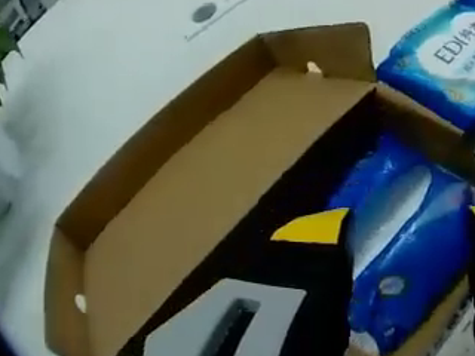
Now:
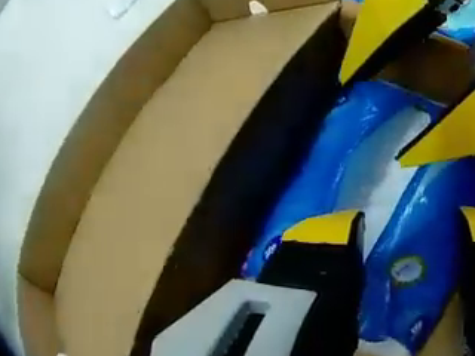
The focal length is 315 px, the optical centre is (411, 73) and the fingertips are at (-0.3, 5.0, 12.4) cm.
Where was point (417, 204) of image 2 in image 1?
[408, 238]
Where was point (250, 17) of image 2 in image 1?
[307, 73]
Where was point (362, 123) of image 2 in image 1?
[381, 175]
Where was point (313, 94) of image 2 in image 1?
[348, 147]
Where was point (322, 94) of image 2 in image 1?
[355, 148]
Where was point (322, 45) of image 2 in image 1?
[360, 114]
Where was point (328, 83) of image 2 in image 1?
[361, 144]
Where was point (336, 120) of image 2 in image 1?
[362, 169]
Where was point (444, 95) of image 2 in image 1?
[446, 163]
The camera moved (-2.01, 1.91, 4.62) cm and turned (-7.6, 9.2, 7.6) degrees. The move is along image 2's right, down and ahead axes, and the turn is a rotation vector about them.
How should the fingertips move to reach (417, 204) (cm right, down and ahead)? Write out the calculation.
Same point in image 1: (408, 238)
Lens distortion: significant, but it mostly cancels in the depth
Corrected for the turn = (408, 238) rotated by (7.6, -9.2, -7.6) degrees = (377, 191)
Shift in x = 377 - 417 = -40 px
Pixels from centre = 377 - 411 = -34 px
Depth = (focal length * move right - pixels from centre * move ahead) / shift = (315 * (-2.01) - (-34) * 4.62) / (-40) = (-633.15 - (-157.08)) / (-40) = -476.07 / (-40) = 11.9 cm
Right of the camera: about 0.2 cm
Down from the camera: about 5.3 cm
From the fingertips = (right, down, depth) - fingertips = (0.2, 5.3, 11.9) - (-0.3, 5.0, 12.4) = (0.5, 0.3, -0.5) cm
Between the fingers? yes
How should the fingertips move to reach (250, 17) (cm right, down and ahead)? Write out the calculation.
Same point in image 1: (307, 73)
Lens distortion: too large to triangulate
Depth: about 18.3 cm
Right of the camera: about -10.5 cm
Down from the camera: about -3.6 cm
From the fingertips = (right, down, depth) - fingertips = (-10.5, -3.6, 18.3) - (-0.3, 5.0, 12.4) = (-10.2, -8.6, 5.9) cm
Between the fingers? no
